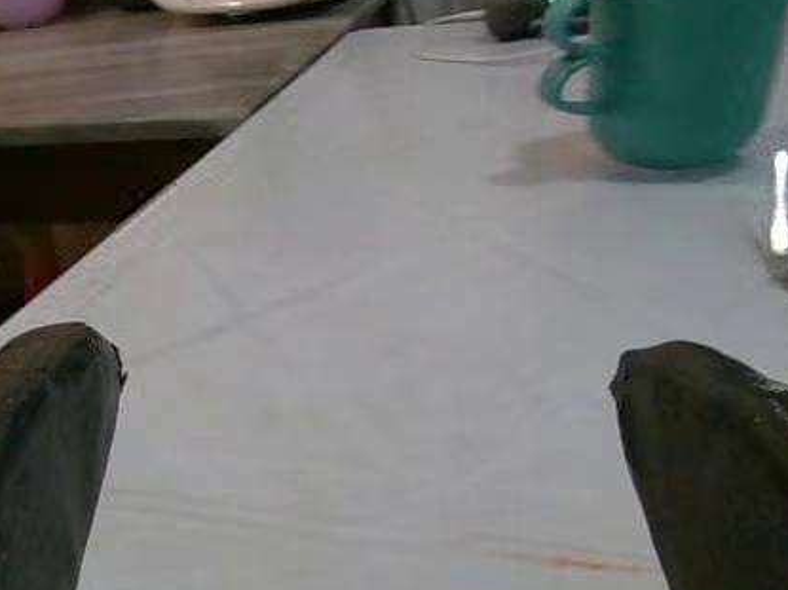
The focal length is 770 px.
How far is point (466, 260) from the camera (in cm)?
28.0
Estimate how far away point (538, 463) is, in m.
0.180
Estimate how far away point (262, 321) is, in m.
0.256
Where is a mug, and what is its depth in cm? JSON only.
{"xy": [678, 42], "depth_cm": 30.1}
